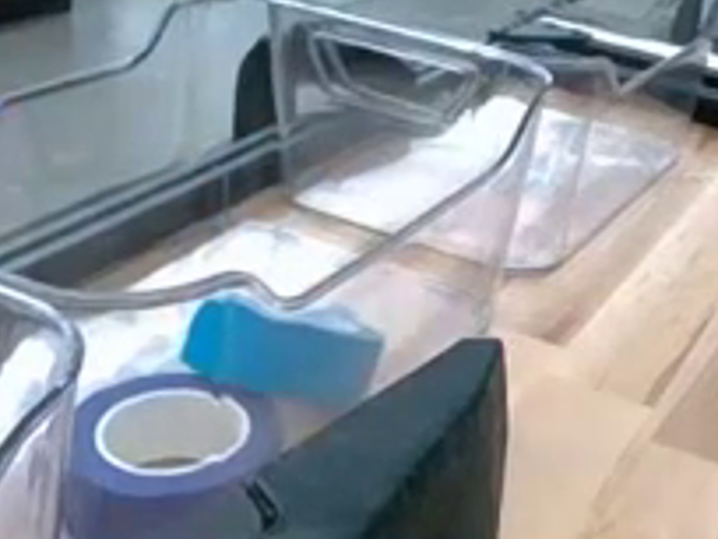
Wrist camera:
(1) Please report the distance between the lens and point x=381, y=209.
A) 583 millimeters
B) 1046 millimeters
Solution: A
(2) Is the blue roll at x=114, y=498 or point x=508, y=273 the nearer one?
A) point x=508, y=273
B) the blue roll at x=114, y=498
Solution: B
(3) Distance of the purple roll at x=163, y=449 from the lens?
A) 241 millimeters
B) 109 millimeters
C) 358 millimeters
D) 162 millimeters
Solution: C
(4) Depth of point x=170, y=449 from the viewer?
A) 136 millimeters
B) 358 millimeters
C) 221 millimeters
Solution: B
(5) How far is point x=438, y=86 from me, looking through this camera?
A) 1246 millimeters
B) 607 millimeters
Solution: B
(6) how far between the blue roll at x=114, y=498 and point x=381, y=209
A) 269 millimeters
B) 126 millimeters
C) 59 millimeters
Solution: A
